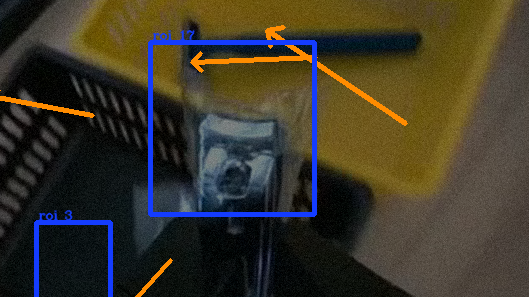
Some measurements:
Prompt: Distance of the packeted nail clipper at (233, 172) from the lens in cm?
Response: 9.3 centimetres

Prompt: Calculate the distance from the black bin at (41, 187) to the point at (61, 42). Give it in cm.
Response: 8.1 centimetres

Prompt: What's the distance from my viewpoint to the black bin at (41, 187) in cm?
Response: 24.5 centimetres

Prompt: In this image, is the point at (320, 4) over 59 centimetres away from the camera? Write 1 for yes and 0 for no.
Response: 0

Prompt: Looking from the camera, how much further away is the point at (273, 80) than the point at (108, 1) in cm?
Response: 4.3 centimetres

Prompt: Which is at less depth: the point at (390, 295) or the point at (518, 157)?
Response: the point at (390, 295)

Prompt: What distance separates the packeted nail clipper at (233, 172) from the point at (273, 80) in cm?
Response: 17.6 centimetres

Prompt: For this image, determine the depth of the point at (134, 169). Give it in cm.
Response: 24.9 centimetres

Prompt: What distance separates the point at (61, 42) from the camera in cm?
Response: 27.7 centimetres

